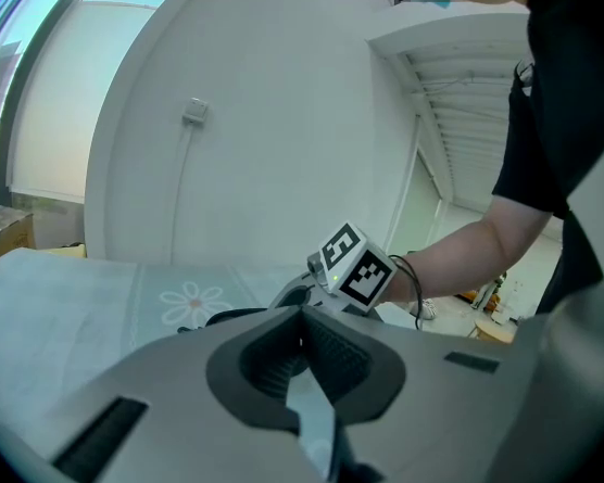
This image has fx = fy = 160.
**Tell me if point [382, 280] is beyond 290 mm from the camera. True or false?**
False

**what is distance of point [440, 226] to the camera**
331.4 cm

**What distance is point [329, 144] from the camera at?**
83.1 cm

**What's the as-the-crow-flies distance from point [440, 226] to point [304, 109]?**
429.8 cm

